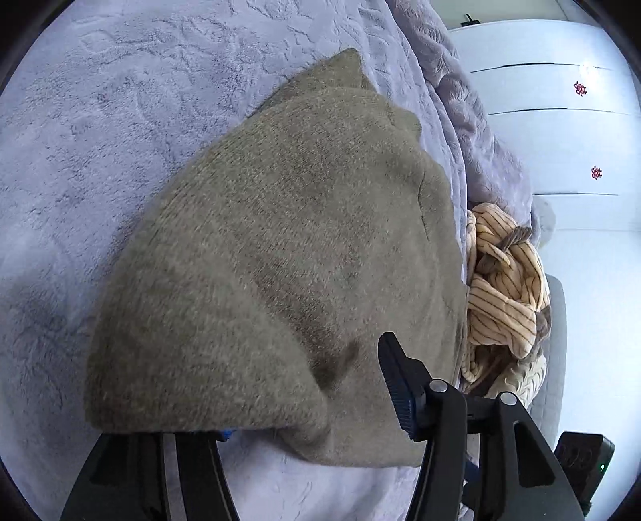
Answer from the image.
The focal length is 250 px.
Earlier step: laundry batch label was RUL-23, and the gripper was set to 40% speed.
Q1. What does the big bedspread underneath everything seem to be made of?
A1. It seems to be made of a soft, plush fleece-like fabric.

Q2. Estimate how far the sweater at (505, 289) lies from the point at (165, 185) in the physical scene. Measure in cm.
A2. roughly 55.5 cm

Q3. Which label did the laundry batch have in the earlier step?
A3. RUL-23

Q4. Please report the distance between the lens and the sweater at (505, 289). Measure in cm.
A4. roughly 40.8 cm

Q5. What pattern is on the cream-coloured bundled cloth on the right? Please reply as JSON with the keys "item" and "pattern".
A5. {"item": "cream bundled cloth", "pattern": "thin dark stripes"}

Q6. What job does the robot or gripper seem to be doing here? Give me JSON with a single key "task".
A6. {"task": "handling or folding clothes on a bed"}

